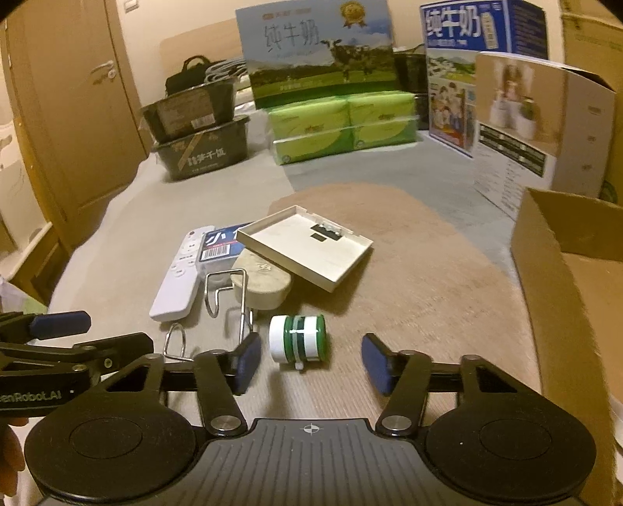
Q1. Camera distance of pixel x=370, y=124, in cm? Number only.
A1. 44.4

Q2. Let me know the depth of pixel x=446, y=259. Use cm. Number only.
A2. 24.0

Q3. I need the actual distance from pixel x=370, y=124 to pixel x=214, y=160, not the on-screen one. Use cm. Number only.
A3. 29.4

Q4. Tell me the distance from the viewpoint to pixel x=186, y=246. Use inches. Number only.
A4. 11.6

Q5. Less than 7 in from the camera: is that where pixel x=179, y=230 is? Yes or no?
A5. No

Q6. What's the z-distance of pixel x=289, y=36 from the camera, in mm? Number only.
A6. 374

